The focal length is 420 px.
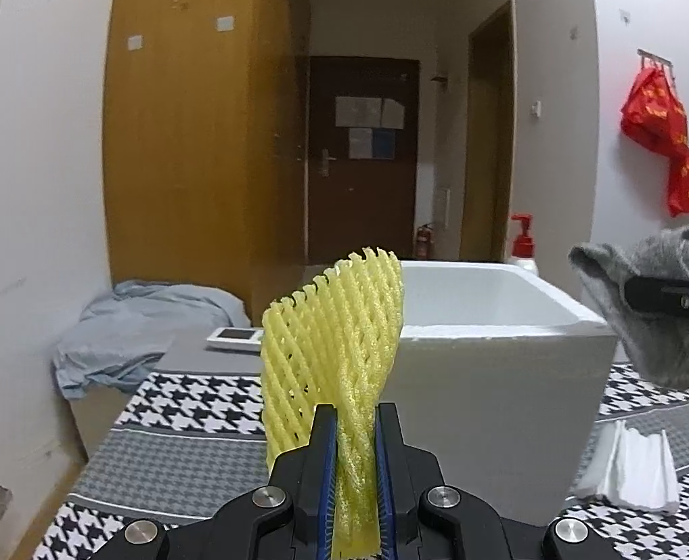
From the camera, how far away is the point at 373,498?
9.3 centimetres

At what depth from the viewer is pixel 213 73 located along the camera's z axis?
1303 mm

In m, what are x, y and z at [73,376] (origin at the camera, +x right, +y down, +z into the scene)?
(-0.804, 0.271, 1.019)

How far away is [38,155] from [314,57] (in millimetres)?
3200

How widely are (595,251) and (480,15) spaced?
2911mm

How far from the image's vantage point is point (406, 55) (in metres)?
3.58

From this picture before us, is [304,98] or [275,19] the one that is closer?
[275,19]

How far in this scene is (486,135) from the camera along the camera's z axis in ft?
8.88

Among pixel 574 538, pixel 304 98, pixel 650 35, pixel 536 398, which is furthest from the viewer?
pixel 304 98

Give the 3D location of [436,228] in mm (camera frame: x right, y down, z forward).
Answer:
(847, -478, 3759)

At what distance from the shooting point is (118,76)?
128.5 cm

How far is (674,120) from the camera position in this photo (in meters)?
1.11

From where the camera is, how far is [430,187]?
12.898 ft

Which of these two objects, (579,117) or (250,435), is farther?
(579,117)

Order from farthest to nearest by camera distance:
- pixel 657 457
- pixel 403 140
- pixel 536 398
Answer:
1. pixel 403 140
2. pixel 657 457
3. pixel 536 398

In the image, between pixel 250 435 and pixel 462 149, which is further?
pixel 462 149

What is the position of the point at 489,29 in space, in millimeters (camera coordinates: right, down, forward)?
(905, -1615, 2197)

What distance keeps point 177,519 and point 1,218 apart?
1.05 metres

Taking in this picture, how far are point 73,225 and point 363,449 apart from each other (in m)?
1.47

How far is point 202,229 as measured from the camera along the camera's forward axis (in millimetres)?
1456

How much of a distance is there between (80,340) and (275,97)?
4.784ft

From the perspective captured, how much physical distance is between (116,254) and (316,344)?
5.319 feet

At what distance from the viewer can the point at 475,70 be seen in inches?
102.36
